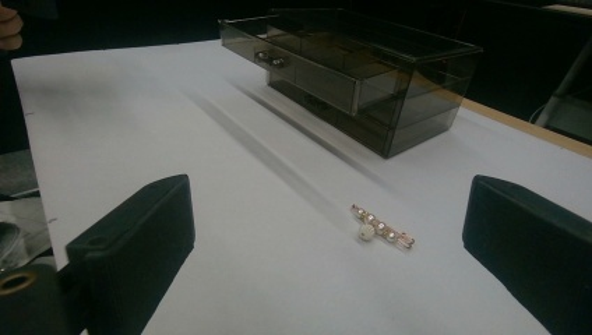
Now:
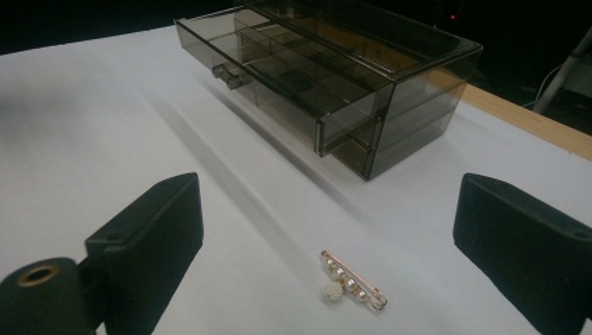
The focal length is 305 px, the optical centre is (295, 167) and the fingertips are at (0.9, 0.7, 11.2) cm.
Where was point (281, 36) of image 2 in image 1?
[308, 40]
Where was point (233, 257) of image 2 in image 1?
[272, 207]
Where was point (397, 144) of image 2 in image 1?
[413, 126]
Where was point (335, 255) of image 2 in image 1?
[364, 208]
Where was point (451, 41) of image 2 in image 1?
[455, 45]
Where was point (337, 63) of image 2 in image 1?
[361, 57]
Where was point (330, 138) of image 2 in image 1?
[362, 105]
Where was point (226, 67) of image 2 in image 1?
[268, 54]
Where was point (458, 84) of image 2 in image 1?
[462, 81]
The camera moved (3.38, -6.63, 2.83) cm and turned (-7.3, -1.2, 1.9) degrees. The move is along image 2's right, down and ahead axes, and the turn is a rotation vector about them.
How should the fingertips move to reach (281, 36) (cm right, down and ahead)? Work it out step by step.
In image 1: (308, 40)
Lens distortion: small
Without the rotation = (308, 40) rotated by (7.3, 1.2, -1.9) degrees = (310, -9)
Parallax in y = -9 - 36 = -45 px
Pixels from centre = -9 - 167 = -176 px
Depth = (focal length * move down - pixels from centre * move ahead) / parallax = (305 * (-6.63) - (-176) * 2.83) / (-45) = (-2022.15 - (-498.08)) / (-45) = -1524.07 / (-45) = 33.9 cm
Right of the camera = (x - centre x) * depth / focal length = (281 - 295) * 33.9 / 305 = -1.6 cm
Down from the camera = (y - centre y) * depth / focal length = (36 - 167) * 33.9 / 305 = -14.6 cm
From the fingertips = (right, down, depth) - fingertips = (-1.6, -14.6, 33.9) - (0.9, 0.7, 11.2) = (-2.5, -15.3, 22.7) cm
Would the fingertips close on that exact spot? no
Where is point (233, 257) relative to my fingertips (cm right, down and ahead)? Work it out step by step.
In image 1: (272, 207)
Lens distortion: small
Without the rotation = (272, 207) rotated by (7.3, 1.2, -1.9) degrees = (279, 169)
Parallax in y = 169 - 257 = -88 px
Pixels from centre = 169 - 167 = 2 px
Depth = (focal length * move down - pixels from centre * move ahead) / parallax = (305 * (-6.63) - 2 * 2.83) / (-88) = (-2022.15 - 5.66) / (-88) = -2027.81 / (-88) = 23.0 cm
Right of the camera = (x - centre x) * depth / focal length = (233 - 295) * 23.0 / 305 = -4.7 cm
Down from the camera = (y - centre y) * depth / focal length = (257 - 167) * 23.0 / 305 = 6.8 cm
From the fingertips = (right, down, depth) - fingertips = (-4.7, 6.8, 23.0) - (0.9, 0.7, 11.2) = (-5.6, 6.1, 11.8) cm
Would the fingertips close on that exact spot? no
